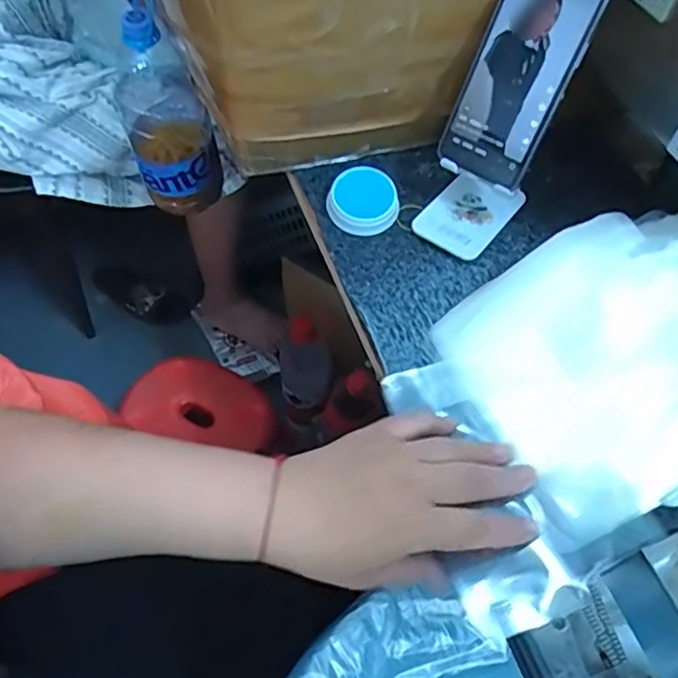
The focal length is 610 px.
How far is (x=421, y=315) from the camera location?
486 millimetres

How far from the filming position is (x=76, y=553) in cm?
36.1

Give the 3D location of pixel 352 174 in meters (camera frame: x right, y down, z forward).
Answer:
(0.012, -0.143, 0.528)

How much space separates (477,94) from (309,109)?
0.14 meters

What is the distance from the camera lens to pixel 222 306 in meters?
1.15

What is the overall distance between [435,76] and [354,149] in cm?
9.9

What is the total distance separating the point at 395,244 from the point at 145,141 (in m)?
0.38

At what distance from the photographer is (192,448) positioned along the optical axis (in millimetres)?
384

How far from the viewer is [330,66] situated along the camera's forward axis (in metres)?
0.49

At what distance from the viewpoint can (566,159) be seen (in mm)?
601

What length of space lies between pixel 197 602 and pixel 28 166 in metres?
0.65

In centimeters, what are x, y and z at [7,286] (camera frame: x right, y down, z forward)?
(-61.3, -9.8, 115.5)

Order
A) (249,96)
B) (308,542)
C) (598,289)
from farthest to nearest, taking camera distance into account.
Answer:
(249,96) > (598,289) > (308,542)

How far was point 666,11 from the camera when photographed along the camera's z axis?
0.42 metres

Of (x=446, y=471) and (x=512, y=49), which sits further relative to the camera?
(x=512, y=49)

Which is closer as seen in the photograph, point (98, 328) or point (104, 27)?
point (104, 27)

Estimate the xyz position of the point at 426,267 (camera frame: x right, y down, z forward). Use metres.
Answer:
(0.074, -0.061, 0.512)

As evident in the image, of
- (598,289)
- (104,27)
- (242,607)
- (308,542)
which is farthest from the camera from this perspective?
(104,27)

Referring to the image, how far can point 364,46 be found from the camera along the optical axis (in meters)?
0.48

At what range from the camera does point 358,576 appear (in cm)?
37.3

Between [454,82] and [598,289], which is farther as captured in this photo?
[454,82]

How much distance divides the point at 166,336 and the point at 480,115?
3.145 ft

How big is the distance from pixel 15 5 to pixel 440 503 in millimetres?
864
